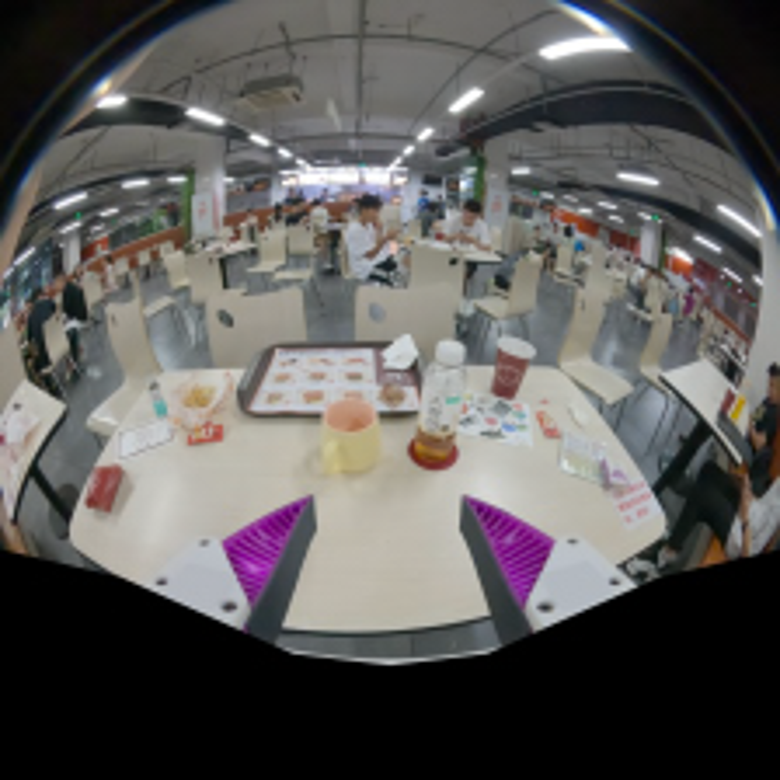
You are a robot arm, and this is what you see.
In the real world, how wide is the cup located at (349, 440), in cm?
Approx. 8.5 cm.

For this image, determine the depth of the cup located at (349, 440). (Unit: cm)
Approx. 44.2 cm.

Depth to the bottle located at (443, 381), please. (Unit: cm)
Approx. 42.0 cm.

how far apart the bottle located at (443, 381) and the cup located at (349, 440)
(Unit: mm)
Approx. 161 mm.

